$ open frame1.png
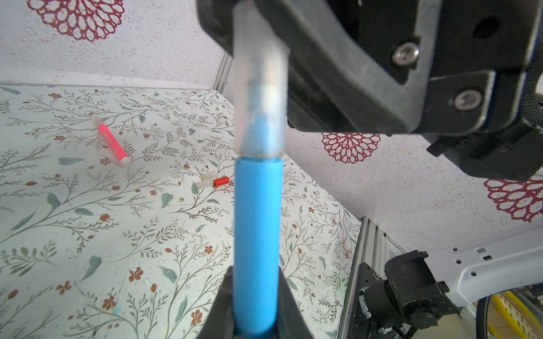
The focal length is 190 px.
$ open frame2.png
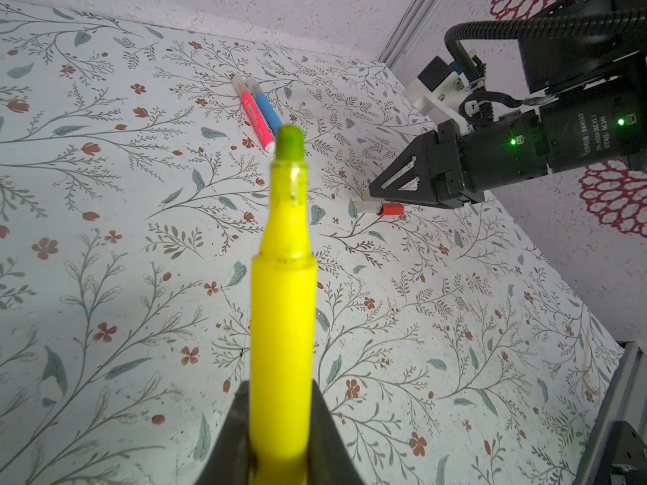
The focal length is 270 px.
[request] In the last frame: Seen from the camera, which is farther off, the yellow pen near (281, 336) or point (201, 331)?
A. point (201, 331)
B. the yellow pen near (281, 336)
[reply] A.
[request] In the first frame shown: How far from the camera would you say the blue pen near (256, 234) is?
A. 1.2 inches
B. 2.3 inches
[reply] B.
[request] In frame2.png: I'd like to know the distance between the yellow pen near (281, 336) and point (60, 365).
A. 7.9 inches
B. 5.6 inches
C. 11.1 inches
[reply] A.
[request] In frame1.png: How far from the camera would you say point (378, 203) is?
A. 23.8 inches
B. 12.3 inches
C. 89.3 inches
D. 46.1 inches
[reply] A.
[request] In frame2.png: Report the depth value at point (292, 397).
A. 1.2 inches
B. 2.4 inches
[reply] B.
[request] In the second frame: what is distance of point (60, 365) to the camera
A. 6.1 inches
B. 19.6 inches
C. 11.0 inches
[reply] A.
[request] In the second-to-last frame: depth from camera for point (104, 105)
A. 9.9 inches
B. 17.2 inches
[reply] B.
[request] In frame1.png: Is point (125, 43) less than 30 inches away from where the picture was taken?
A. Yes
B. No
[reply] A.
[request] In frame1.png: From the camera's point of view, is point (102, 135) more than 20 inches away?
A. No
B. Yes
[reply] A.
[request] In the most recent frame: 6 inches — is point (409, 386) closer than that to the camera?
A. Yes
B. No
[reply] B.
